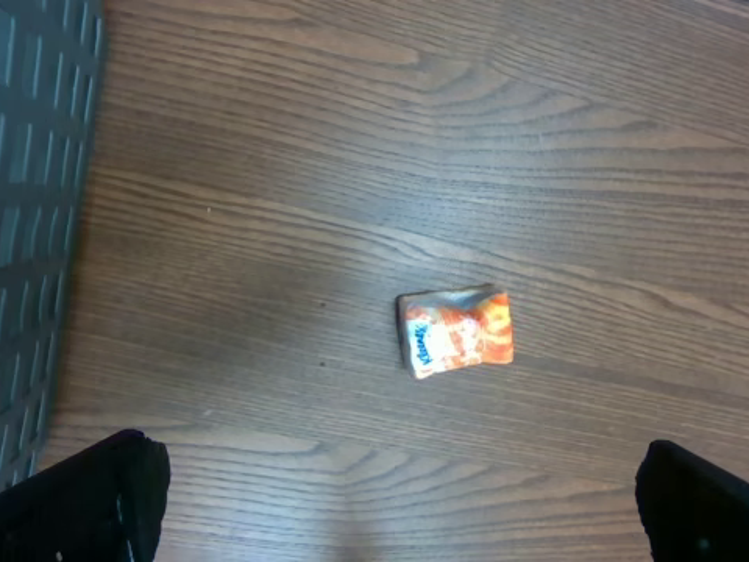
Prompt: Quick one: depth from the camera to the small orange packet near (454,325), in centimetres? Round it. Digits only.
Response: 34

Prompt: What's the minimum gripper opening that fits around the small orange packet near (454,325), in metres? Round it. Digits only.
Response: 0.08

